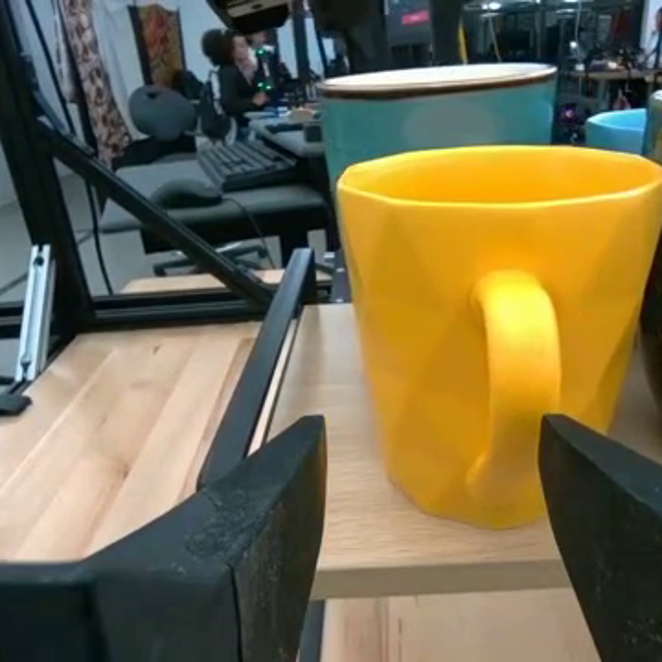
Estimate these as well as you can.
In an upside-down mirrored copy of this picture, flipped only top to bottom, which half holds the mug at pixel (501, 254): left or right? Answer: right
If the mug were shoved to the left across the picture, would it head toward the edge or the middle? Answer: the middle
